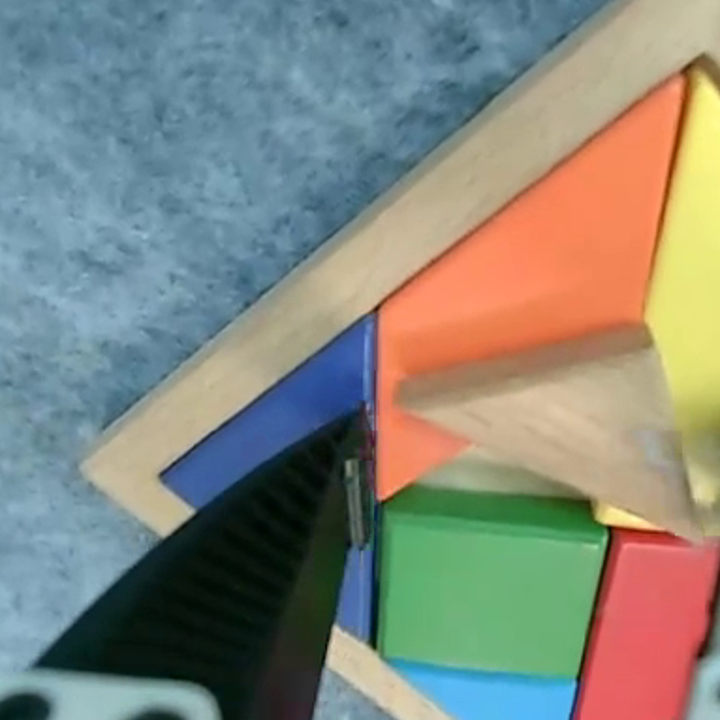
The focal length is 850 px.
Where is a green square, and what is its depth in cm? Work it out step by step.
Location: (489, 578)
Edges: (381, 573), (596, 590)
Span in pixels = sqrt((596 - 381)^2 + (590 - 573)^2) = 216 px
True span: about 3.5 cm
Depth = focal length * true span / span in pixels = 850 * 3.5 / 216 = 13.8 cm
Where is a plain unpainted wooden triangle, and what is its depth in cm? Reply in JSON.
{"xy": [578, 408], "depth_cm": 11.5}
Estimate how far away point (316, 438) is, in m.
0.118
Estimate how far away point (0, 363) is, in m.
0.138
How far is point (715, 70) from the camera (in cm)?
9.9
